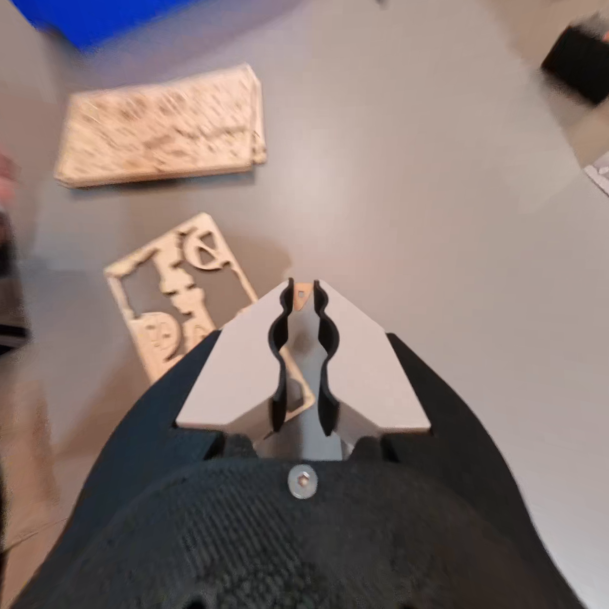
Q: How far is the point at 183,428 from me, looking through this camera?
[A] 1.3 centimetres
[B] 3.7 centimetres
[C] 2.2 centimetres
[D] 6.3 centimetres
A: [D]
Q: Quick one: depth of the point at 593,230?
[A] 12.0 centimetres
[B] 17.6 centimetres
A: [B]
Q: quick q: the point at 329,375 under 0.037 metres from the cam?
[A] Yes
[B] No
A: [B]
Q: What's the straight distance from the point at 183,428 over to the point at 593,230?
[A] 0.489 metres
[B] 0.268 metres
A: [B]
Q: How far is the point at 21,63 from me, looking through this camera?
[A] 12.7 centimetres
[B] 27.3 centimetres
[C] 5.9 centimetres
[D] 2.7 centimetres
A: [B]
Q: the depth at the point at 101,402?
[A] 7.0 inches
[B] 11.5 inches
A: [A]
